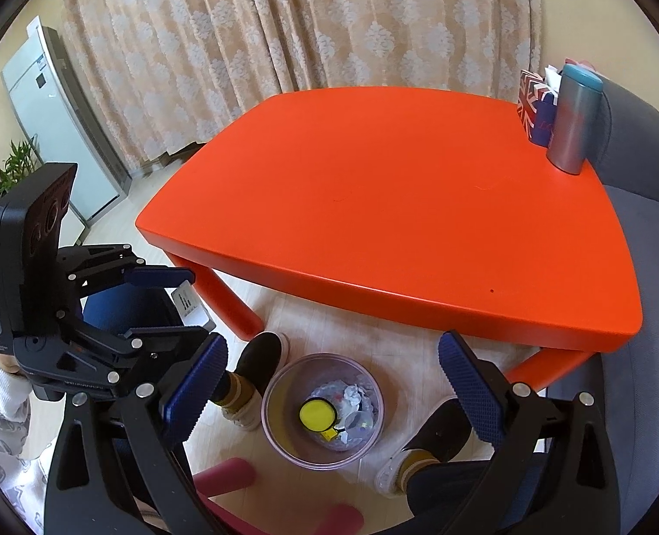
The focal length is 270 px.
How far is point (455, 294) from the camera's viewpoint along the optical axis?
19.6 cm

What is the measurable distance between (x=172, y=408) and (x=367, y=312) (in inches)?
7.85

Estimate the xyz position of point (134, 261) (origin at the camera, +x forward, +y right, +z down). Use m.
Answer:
(0.170, -0.154, -0.004)

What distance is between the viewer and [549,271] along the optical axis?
0.18 metres

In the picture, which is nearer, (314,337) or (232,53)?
(314,337)

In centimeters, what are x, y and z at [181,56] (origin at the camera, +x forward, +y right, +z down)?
(92.8, -81.0, -113.5)

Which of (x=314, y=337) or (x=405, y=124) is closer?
(x=405, y=124)

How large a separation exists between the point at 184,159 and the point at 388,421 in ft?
6.69

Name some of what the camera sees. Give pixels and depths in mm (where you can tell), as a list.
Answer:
- yellow round lid [318, 415]: 495 mm
- clear plastic bin [283, 436]

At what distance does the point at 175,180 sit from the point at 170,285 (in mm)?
334

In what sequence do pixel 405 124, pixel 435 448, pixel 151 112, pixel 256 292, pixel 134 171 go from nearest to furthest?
pixel 405 124, pixel 435 448, pixel 256 292, pixel 151 112, pixel 134 171

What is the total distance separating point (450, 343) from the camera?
0.324 ft

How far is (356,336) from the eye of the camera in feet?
2.26

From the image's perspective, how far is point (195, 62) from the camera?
979 millimetres

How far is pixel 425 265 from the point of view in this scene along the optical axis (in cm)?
21.8

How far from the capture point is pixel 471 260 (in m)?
0.21

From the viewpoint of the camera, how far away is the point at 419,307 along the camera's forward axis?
0.20m

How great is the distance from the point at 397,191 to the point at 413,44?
1.11 meters
